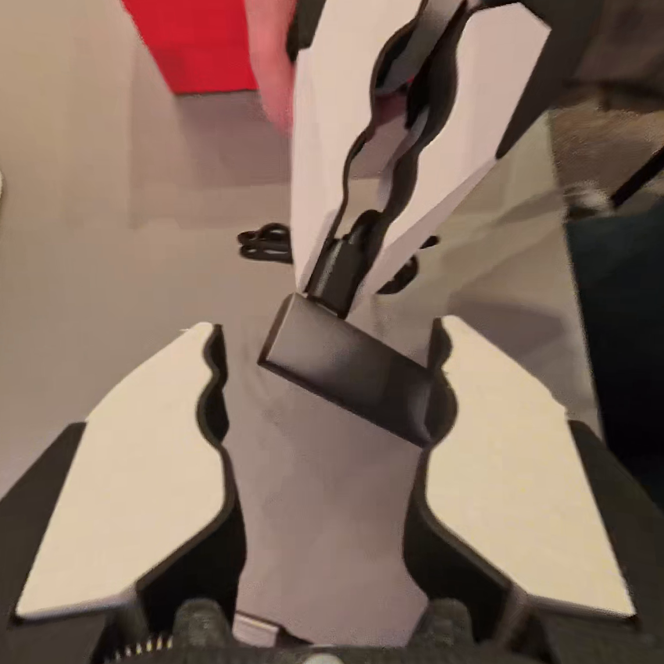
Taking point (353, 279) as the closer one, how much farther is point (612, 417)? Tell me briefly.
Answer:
That's about 27.9 cm.
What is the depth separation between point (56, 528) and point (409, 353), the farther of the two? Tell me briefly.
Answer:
27.5 cm.
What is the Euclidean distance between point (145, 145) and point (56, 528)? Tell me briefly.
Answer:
About 38.2 cm, straight-line.
